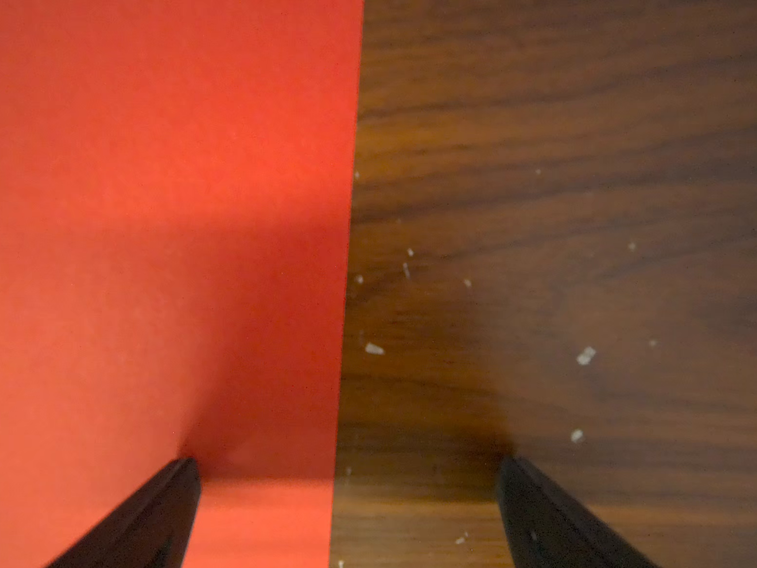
Along the tool axis, the red sheet at (80, 253) sits beyond the tool tip by 1.0 cm.
I need to move sideways to line up with the red sheet at (80, 253), and the move is 6.1 cm to the left.
The up/down move of the end effector in its own frame that lines it up with the red sheet at (80, 253) is 6.1 cm up.
